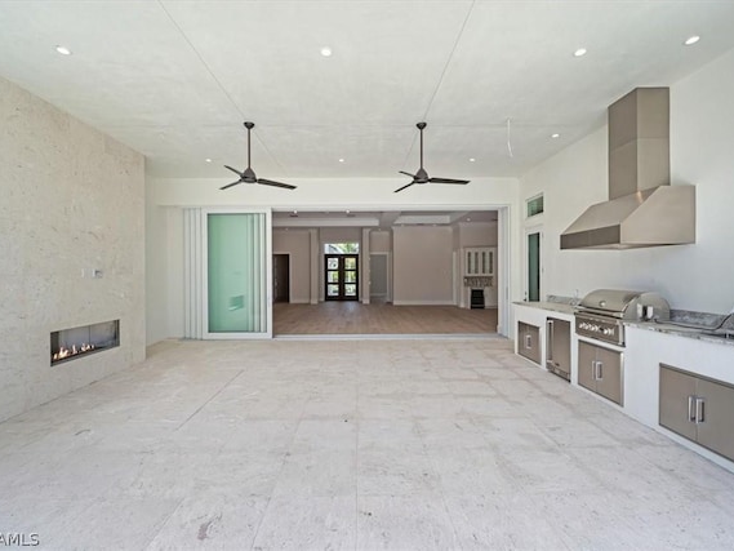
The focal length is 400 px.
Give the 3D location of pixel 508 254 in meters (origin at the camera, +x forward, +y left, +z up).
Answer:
(7.96, -2.82, 0.41)

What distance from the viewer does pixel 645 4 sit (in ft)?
9.07

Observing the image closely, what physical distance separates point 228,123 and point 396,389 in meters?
3.79

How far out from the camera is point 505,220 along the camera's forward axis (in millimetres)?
8108

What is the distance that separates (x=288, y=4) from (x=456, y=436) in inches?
136

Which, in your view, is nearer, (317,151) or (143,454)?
(143,454)

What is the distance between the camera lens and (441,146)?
5.82 m

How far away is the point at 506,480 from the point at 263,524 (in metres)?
1.52

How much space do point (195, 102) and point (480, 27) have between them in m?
3.00

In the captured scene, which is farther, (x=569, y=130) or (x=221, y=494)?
(x=569, y=130)

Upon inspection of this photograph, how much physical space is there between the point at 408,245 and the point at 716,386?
12713 millimetres

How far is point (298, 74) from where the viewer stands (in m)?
3.66

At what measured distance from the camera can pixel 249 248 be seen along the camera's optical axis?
25.9 ft

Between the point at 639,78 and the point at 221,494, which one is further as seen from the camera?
the point at 639,78

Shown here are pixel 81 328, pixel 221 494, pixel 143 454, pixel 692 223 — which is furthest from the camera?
pixel 81 328

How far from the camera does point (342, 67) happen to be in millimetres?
3546

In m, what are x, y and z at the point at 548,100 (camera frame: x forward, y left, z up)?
(4.29, -1.94, 1.88)

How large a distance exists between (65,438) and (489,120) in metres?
5.39

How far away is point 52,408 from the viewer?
13.0ft

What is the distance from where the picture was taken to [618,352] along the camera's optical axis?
12.6ft

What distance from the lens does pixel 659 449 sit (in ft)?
10.0

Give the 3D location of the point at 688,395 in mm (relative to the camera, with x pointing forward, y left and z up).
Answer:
(3042, -2419, -903)

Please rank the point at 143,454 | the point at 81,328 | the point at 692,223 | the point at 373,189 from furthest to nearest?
1. the point at 373,189
2. the point at 81,328
3. the point at 692,223
4. the point at 143,454
